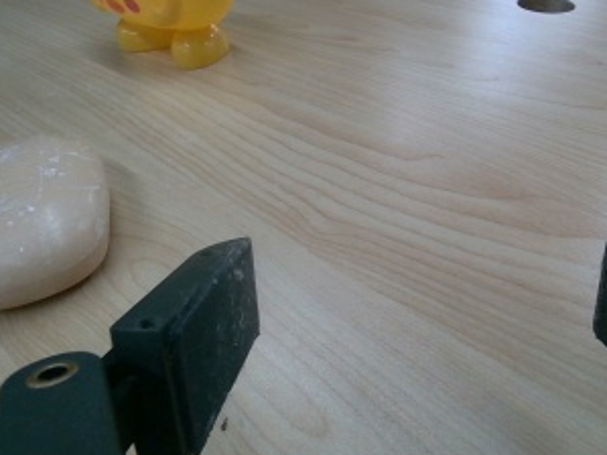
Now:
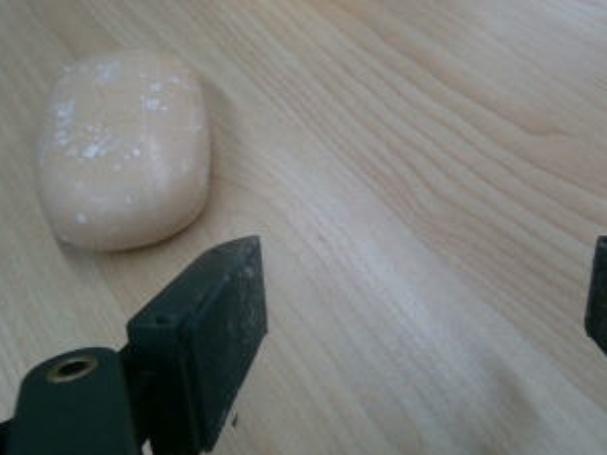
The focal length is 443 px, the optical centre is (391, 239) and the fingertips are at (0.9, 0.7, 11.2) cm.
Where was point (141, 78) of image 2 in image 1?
[39, 154]
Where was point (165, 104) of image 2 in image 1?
[63, 171]
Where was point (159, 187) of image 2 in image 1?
[54, 235]
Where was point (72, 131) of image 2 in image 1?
out of view
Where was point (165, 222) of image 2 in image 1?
[62, 267]
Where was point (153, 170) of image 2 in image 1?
[48, 221]
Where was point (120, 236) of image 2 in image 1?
[13, 287]
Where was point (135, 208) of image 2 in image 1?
[28, 256]
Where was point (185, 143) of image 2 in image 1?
[83, 199]
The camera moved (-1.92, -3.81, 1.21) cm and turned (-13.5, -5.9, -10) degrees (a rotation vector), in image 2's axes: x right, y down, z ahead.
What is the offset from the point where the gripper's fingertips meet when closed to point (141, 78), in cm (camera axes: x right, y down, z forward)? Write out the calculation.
Same point in image 1: (39, 154)
Lens distortion: small
Without the rotation = (39, 154) rotated by (13.5, 5.9, 10) degrees = (110, -9)
Shift in y = -9 − 78 = -87 px
Pixels from centre = -9 − 239 = -248 px
Depth = (focal length × move down − pixels from centre × move ahead) ÷ shift = (443 × (-3.81) − (-248) × 1.21) ÷ (-87) = (-1687.83 − (-300.08)) ÷ (-87) = -1387.75 ÷ (-87) = 16.0 cm
Right of the camera = (x − centre x) × depth ÷ focal length = (141 − 391) × 16.0 ÷ 443 = -9.0 cm
Down from the camera = (y − centre y) × depth ÷ focal length = (78 − 239) × 16.0 ÷ 443 = -5.8 cm
Offset = (right, down, depth) − fingertips = (-9.0, -5.8, 16.0) − (0.9, 0.7, 11.2) = (-9.9, -6.5, 4.8) cm
Between the fingers? no
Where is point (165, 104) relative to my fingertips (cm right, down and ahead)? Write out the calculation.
Same point in image 1: (63, 171)
Lens distortion: small
Without the rotation = (63, 171) rotated by (13.5, 5.9, 10) degrees = (132, 13)
Shift in y = 13 − 104 = -91 px
Pixels from centre = 13 − 239 = -226 px
Depth = (focal length × move down − pixels from centre × move ahead) ÷ shift = (443 × (-3.81) − (-226) × 1.21) ÷ (-91) = (-1687.83 − (-273.46)) ÷ (-91) = -1414.37 ÷ (-91) = 15.5 cm
Right of the camera = (x − centre x) × depth ÷ focal length = (165 − 391) × 15.5 ÷ 443 = -7.9 cm
Down from the camera = (y − centre y) × depth ÷ focal length = (104 − 239) × 15.5 ÷ 443 = -4.7 cm
Offset = (right, down, depth) − fingertips = (-7.9, -4.7, 15.5) − (0.9, 0.7, 11.2) = (-8.8, -5.4, 4.3) cm
Between the fingers? no
